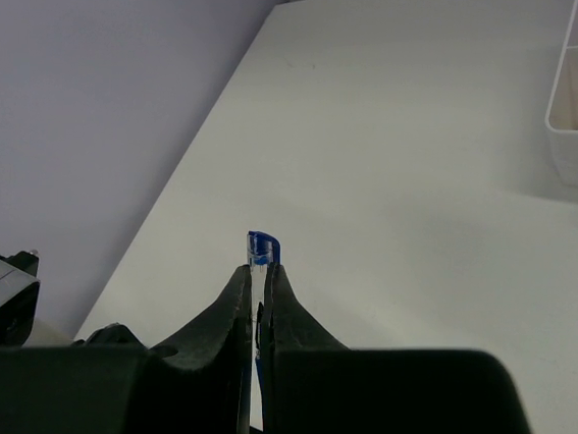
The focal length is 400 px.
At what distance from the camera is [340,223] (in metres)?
0.411

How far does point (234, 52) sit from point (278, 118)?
0.752ft

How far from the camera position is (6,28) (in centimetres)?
48.0

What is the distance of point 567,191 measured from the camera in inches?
11.94

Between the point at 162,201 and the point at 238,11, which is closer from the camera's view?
the point at 162,201

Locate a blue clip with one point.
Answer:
[263, 243]

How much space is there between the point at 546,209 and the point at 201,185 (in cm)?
43.3

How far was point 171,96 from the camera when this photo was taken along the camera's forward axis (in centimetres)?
64.6

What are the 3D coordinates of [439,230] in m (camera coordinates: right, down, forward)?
(0.128, 0.012, 0.347)

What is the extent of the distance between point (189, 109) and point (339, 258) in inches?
16.43

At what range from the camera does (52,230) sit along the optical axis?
0.574 meters

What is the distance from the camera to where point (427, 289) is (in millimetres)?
329

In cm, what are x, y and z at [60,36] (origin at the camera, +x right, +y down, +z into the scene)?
(-30.1, -23.9, 52.0)

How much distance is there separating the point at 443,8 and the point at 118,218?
0.539 meters

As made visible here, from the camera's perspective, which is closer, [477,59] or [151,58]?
[477,59]

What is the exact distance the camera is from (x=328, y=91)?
1.703ft

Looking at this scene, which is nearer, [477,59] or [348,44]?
[477,59]

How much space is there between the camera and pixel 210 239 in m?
0.521
